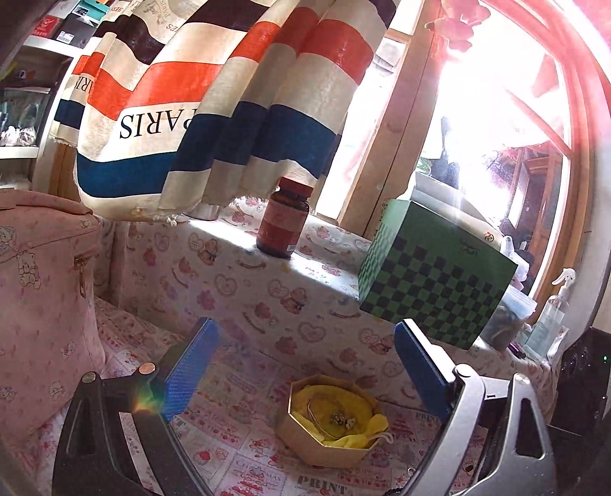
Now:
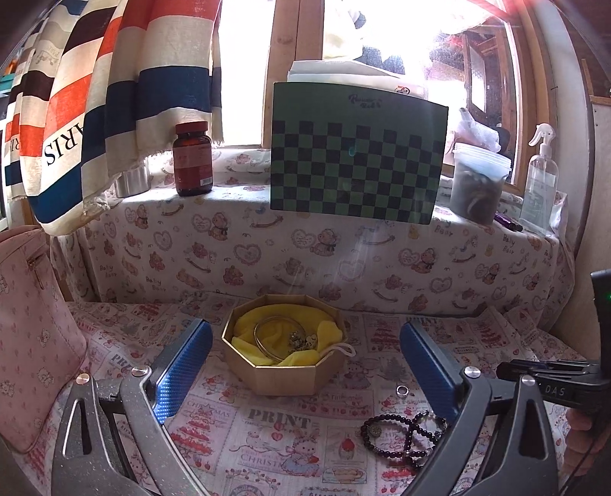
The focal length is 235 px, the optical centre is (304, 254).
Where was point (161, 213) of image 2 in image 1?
[236, 260]
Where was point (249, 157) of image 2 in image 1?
[328, 233]
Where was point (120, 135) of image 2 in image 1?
[234, 166]
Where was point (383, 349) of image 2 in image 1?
[400, 437]
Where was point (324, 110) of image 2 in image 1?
[439, 244]
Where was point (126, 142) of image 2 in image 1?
[236, 175]
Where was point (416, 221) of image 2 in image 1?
[460, 346]
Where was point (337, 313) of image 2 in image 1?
[377, 404]
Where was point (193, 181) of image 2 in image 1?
[280, 242]
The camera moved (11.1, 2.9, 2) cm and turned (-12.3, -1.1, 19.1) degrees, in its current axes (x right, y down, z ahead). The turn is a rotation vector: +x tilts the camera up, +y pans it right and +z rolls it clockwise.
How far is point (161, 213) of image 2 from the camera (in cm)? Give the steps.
In image 1: (236, 260)
Lens distortion: too large to triangulate
Estimated depth ≈ 27.7 cm
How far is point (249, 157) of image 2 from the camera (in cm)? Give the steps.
In image 1: (328, 233)
Lens distortion: too large to triangulate
Estimated depth ≈ 35.1 cm
